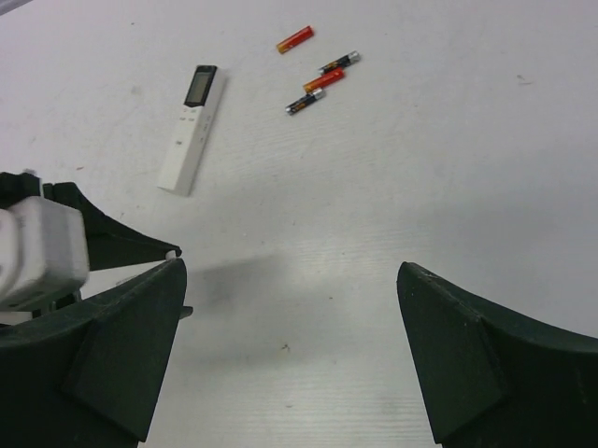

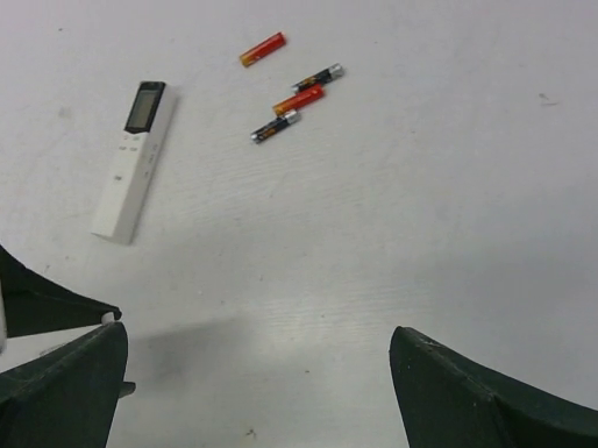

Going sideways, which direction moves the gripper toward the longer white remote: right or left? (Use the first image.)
Left

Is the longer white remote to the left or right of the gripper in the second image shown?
Left

